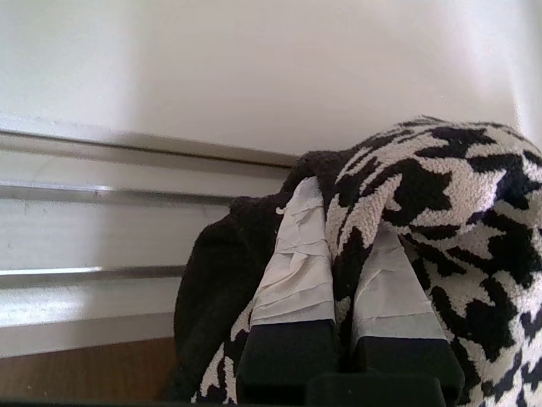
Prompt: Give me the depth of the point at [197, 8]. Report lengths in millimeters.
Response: 245

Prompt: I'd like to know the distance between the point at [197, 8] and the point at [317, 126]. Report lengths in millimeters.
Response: 111

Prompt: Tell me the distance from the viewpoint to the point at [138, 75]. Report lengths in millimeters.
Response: 223

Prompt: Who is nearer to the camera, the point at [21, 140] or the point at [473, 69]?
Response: point at [21, 140]

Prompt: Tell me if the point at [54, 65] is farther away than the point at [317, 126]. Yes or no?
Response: No

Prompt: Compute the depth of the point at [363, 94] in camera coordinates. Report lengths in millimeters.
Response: 315

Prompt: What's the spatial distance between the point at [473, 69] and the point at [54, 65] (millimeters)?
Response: 391

